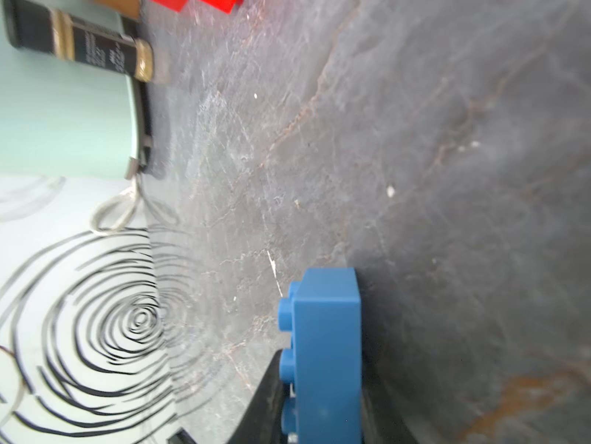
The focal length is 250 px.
At what distance from the camera does point (147, 354) appear? Report lengths in cm.
About 42.8 cm from the camera.
What depth would a depth sensor at the camera report for point (408, 69)? Report lengths in cm.
Somewhere near 7.4 cm.
Need depth of point (262, 140) from the camera. Report lengths in cm.
Close to 13.9 cm.
What's the camera's distance to point (230, 142)? Report lengths in cm.
Around 16.8 cm.
What's the range from the camera to point (507, 394)? Report lengths in cm.
6.0 cm or so.
Tell me the distance from the viewpoint to point (539, 407). Report lengths in cm.
The depth is 5.5 cm.
What's the depth to point (394, 240)? Report lengths in cm.
The camera is 8.2 cm from point (394, 240).
